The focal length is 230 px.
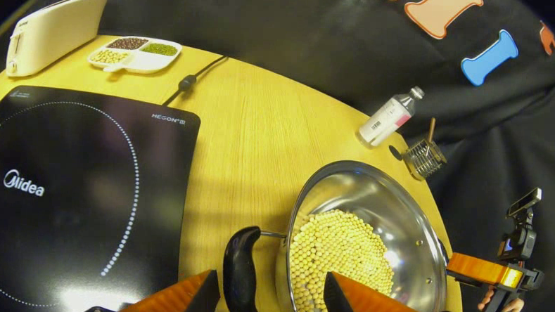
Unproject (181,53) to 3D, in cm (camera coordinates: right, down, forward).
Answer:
(-19.2, -24.6, 38.6)

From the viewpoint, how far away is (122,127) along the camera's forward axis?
6.44 inches

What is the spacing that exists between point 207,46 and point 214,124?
0.933ft

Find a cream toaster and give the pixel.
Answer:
(53, 31)

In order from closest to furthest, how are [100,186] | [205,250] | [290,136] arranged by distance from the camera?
1. [100,186]
2. [205,250]
3. [290,136]

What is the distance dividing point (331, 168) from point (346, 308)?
0.151 metres

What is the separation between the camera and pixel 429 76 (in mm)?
475

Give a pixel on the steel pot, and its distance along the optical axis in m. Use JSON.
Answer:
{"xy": [366, 250], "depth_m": 0.248}

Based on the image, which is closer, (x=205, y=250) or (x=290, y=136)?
(x=205, y=250)

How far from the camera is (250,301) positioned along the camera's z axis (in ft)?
0.323

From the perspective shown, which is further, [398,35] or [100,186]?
[398,35]

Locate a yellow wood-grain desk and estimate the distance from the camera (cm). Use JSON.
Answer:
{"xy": [245, 130], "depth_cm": 31.2}

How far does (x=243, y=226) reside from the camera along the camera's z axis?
209mm

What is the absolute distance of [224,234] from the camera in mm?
194

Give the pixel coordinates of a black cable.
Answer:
(190, 80)

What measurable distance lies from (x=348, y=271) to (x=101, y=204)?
0.256 m

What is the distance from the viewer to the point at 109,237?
0.345ft

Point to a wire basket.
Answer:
[425,157]

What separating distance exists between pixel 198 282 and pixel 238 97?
320 mm

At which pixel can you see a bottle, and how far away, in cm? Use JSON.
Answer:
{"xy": [388, 118], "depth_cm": 40.8}

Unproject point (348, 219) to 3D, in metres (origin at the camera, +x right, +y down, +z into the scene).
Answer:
(0.090, 0.089, 0.262)

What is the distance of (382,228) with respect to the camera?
0.269m

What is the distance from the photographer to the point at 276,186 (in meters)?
0.267
